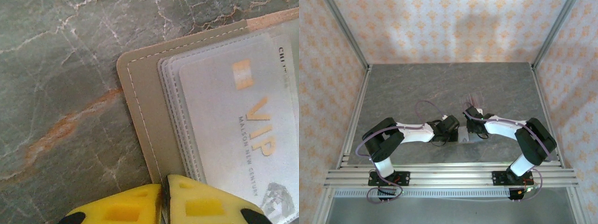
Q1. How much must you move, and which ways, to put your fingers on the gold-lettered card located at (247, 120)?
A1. right by 3.4 cm / up by 2.7 cm / forward by 1.0 cm

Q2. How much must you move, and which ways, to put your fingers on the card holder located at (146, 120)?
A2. left by 0.7 cm / up by 2.8 cm / forward by 0.6 cm

